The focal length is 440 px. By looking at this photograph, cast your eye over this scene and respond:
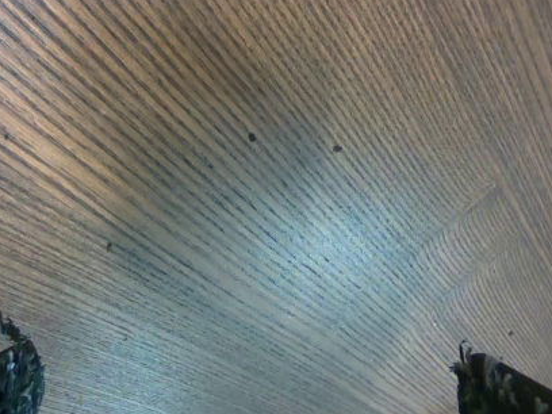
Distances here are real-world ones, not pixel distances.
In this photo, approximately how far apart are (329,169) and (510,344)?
0.173 meters

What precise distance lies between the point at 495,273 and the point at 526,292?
3.4cm

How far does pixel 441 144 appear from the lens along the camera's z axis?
0.482 ft

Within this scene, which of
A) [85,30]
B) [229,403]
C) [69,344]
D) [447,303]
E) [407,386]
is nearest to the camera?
[85,30]

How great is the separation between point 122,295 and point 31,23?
0.250ft

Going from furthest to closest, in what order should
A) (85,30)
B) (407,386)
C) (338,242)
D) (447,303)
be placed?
1. (407,386)
2. (447,303)
3. (338,242)
4. (85,30)

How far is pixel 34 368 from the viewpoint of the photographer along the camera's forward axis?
91 mm

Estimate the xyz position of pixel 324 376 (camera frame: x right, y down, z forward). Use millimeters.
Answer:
(21, 73, 188)

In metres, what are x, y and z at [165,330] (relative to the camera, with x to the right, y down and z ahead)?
(-0.036, 0.041, 0.142)

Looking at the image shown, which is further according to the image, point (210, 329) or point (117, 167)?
point (210, 329)

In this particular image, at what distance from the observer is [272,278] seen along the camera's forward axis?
14.8cm

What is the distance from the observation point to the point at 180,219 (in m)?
0.124

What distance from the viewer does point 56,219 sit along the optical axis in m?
0.110

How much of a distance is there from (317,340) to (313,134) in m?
0.088

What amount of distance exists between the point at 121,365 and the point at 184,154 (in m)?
0.077

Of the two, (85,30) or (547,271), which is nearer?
(85,30)

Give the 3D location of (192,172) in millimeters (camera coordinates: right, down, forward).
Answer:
(-23, -9, 118)

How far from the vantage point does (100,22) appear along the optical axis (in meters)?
0.093

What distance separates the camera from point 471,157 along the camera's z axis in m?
0.155

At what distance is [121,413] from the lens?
0.504 ft

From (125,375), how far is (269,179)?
8.3 centimetres

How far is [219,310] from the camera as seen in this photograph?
0.480 feet

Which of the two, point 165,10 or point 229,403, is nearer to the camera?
point 165,10
